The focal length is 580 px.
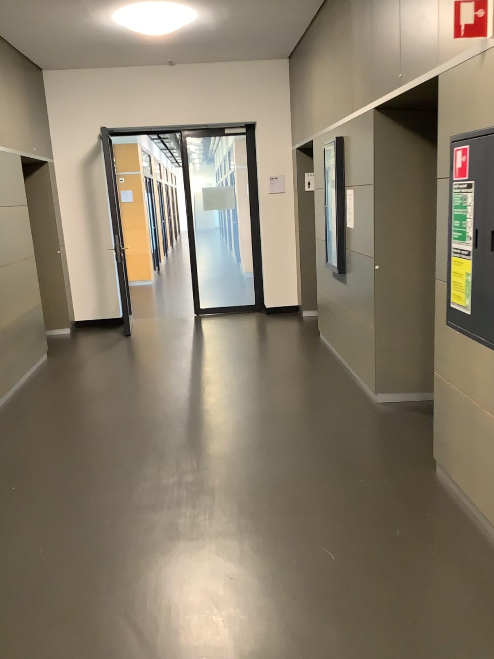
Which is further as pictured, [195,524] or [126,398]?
[126,398]

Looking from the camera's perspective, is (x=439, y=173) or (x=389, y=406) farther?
(x=389, y=406)

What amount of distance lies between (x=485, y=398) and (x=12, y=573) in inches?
87.3

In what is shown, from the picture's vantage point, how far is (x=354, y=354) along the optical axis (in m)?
4.79

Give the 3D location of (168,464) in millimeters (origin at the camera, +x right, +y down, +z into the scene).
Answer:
(-476, 812, 3528)

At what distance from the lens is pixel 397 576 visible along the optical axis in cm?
241

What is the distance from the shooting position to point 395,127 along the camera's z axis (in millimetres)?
3902

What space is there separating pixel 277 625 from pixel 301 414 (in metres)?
2.09

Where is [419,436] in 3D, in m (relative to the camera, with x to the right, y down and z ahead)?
(1.10, 0.68, 3.73)

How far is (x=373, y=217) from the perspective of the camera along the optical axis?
4.07 m

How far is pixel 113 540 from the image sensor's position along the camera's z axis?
2.78 m

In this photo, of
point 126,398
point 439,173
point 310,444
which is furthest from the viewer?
point 126,398

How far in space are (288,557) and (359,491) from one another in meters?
0.67

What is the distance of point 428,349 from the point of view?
430cm

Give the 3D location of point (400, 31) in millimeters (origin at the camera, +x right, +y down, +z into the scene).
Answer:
(844, -1636, 3182)

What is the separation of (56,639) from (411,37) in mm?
3207

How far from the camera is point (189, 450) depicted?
3.70 meters

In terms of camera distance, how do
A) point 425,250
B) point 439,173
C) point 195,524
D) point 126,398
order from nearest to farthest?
point 439,173
point 195,524
point 425,250
point 126,398

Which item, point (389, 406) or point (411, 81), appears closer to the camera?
point (411, 81)

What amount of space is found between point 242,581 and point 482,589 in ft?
3.14

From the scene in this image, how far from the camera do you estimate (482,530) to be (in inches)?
105

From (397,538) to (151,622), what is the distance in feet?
3.76

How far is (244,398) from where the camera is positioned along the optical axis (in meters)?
4.60
